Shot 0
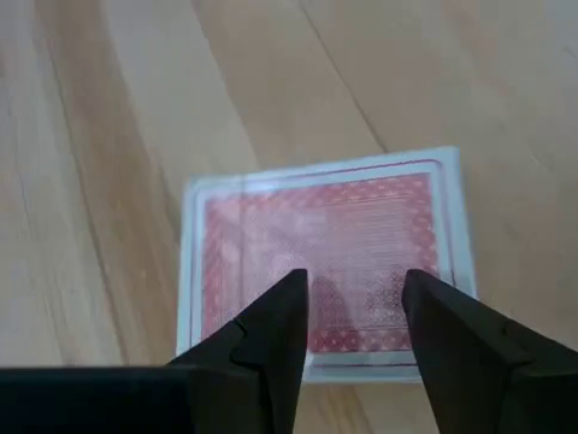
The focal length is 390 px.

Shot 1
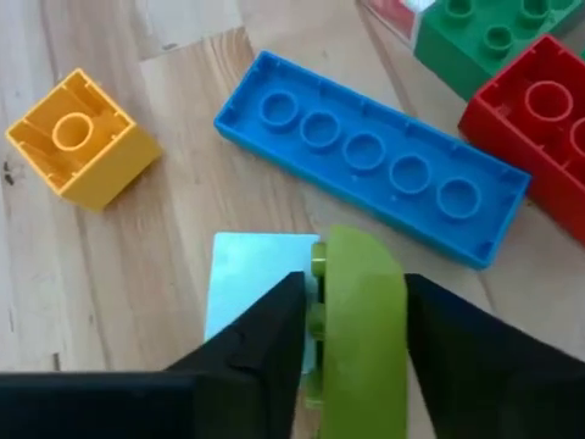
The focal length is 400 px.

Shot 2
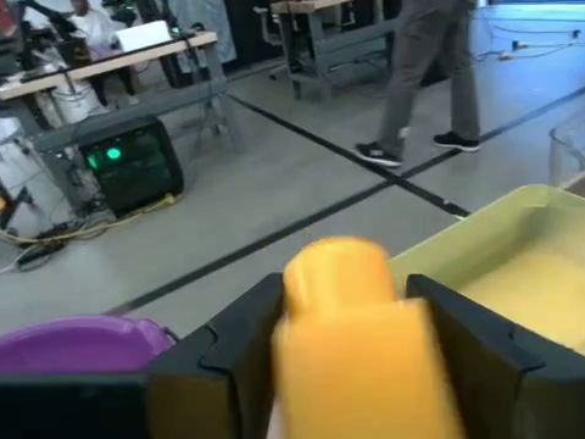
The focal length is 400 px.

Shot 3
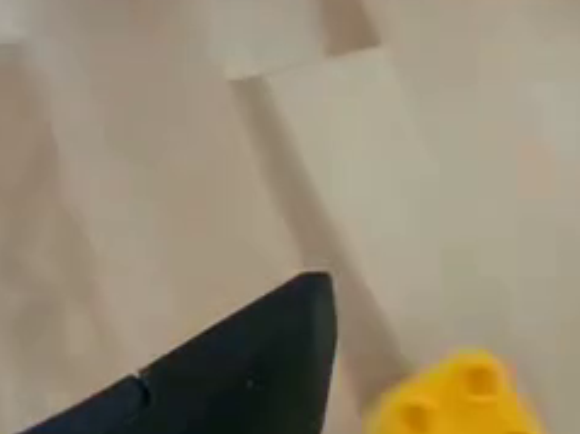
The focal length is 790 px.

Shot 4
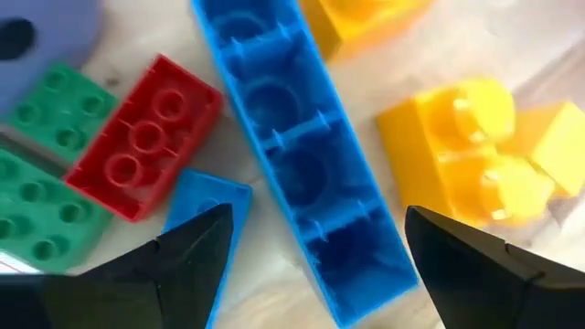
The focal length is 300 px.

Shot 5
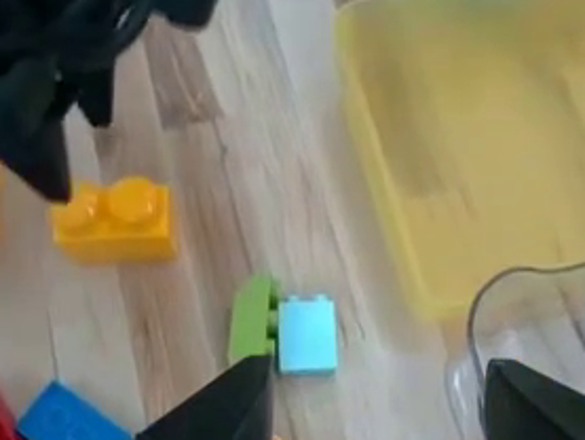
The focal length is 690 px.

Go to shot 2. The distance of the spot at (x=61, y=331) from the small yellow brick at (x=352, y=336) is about 7.1 inches.
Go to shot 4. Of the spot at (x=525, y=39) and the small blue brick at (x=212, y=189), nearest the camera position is the small blue brick at (x=212, y=189).
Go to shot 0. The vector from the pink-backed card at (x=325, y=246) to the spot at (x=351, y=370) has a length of 1.5 inches.
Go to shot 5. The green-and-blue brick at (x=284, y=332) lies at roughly 14.8 inches from the camera.
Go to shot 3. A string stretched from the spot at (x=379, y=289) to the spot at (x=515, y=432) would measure 2.0 inches.
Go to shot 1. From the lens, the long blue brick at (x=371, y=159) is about 4.9 inches away.
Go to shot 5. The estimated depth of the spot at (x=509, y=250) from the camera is 16.3 inches.
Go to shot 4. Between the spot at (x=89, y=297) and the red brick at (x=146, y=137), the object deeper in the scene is the red brick at (x=146, y=137).
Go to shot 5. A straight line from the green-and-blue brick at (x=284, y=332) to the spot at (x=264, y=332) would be 0.5 inches long.
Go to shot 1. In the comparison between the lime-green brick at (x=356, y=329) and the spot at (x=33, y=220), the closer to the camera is the lime-green brick at (x=356, y=329).
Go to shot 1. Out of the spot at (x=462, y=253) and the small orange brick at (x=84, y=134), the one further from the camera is the small orange brick at (x=84, y=134).
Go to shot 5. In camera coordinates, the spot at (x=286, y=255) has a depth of 16.3 inches.
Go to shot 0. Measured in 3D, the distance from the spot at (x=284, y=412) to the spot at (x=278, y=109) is 4.2 inches.
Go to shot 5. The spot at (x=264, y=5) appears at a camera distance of 19.0 inches.
